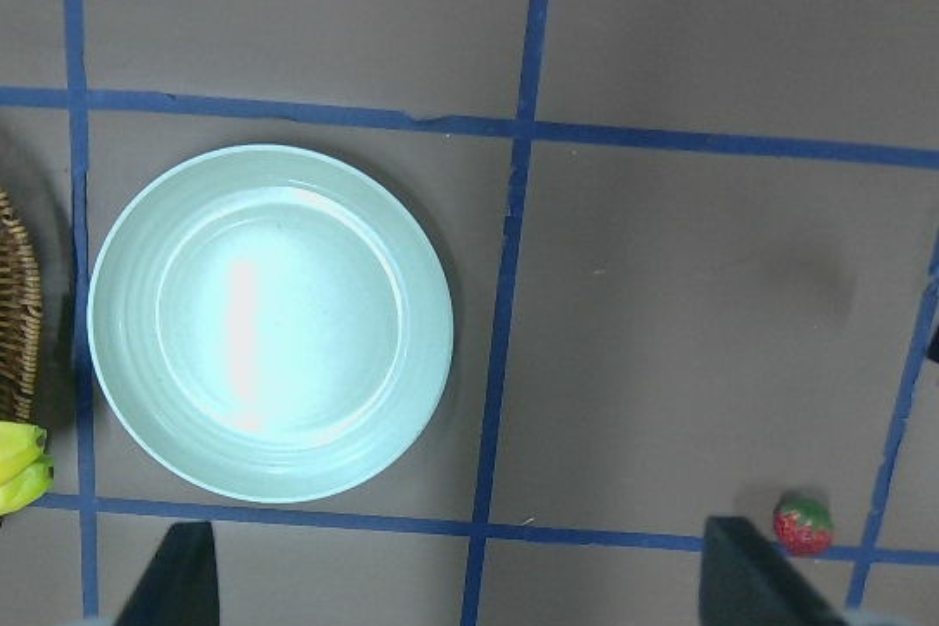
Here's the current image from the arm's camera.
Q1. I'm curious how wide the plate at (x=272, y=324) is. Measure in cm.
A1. About 19.7 cm across.

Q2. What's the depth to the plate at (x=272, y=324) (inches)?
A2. I'd estimate 17.8 in.

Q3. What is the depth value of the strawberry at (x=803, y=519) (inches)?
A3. 18.3 in or so.

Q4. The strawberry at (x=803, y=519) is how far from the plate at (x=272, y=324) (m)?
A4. It comes to 0.324 m.

